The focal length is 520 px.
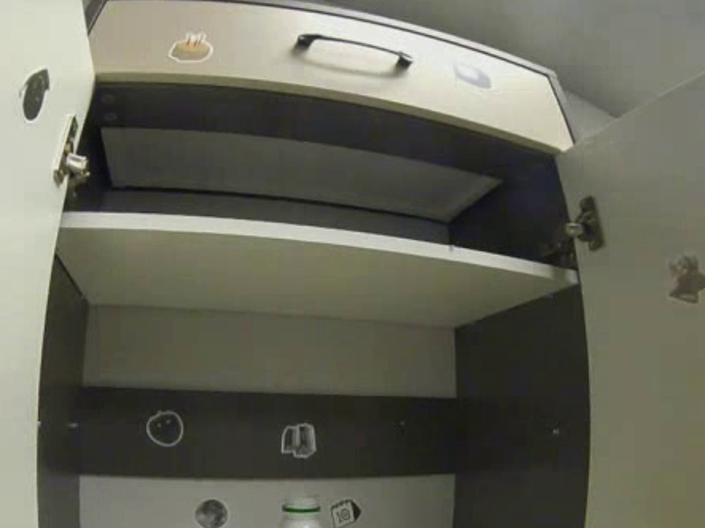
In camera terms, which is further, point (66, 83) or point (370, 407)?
point (370, 407)

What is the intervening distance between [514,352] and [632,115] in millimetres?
338

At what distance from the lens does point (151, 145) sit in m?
0.558

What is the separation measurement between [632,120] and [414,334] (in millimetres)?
430

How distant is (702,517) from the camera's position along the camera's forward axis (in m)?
0.271

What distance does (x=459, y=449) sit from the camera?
2.132 feet

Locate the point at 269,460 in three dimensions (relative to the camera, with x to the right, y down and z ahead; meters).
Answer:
(-0.097, 0.265, 0.559)

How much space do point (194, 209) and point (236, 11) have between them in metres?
0.313

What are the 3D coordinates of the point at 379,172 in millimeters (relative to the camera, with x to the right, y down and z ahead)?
(37, -135, 647)

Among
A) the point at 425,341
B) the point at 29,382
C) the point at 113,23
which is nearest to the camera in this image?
the point at 29,382

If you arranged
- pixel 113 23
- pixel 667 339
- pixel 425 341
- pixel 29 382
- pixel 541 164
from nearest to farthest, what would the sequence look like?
pixel 29 382 < pixel 667 339 < pixel 113 23 < pixel 541 164 < pixel 425 341

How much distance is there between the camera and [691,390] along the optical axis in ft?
1.070

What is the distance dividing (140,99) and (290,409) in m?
0.442

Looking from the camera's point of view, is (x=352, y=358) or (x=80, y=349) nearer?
(x=80, y=349)

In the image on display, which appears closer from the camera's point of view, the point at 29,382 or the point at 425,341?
the point at 29,382

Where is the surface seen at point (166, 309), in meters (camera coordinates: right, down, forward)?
(-0.229, 0.058, 0.599)

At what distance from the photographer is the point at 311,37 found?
1.670 feet

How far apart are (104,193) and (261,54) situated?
12.36 inches

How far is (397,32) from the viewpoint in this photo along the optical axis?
0.571 meters

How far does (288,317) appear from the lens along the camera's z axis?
2.114 feet

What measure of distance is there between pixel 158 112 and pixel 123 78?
66 mm

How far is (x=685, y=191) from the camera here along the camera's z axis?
364 millimetres

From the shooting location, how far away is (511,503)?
1.667ft
